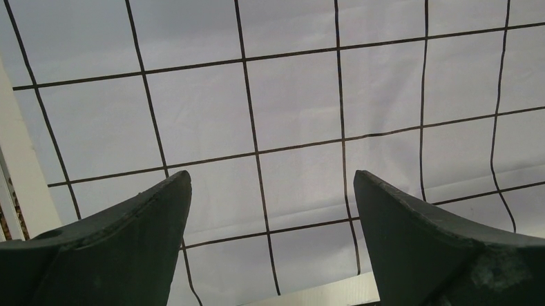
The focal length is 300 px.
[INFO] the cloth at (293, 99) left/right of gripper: right
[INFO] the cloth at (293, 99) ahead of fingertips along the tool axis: 0.115 meters
